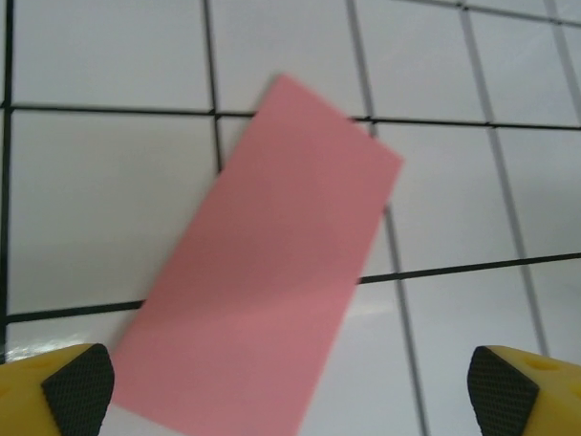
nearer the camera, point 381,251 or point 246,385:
point 246,385
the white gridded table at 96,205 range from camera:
0.181 meters
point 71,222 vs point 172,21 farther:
point 172,21
